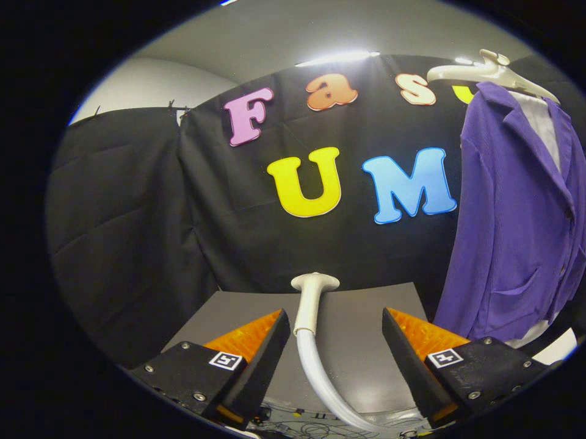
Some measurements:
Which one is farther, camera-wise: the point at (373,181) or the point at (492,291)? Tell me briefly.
The point at (373,181) is the more distant one.
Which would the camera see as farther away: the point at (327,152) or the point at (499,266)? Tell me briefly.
It would be the point at (327,152).
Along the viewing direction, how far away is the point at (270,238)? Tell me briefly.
36.3 inches, roughly.
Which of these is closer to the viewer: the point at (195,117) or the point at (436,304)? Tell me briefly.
It looks like the point at (436,304) is nearer.
